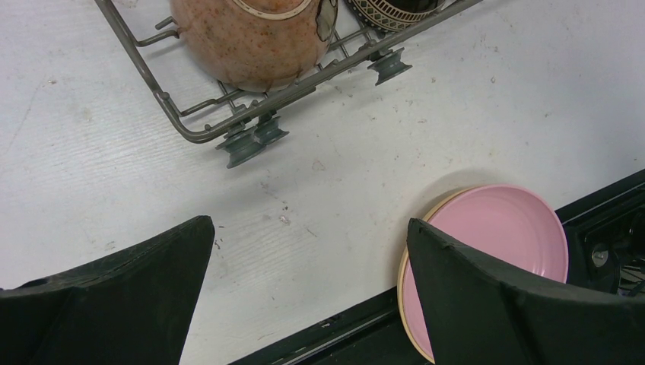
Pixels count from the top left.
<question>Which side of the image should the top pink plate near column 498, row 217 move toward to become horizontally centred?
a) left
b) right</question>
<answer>a</answer>
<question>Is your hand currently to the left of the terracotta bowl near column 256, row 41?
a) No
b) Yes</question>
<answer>a</answer>
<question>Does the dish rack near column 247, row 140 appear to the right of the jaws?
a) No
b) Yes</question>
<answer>a</answer>
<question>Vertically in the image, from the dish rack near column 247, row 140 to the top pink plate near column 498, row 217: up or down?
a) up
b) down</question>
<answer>b</answer>
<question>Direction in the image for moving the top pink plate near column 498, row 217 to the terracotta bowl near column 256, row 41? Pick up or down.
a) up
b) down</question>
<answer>a</answer>
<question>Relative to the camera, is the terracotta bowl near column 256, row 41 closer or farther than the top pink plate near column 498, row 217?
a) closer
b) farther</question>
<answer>a</answer>
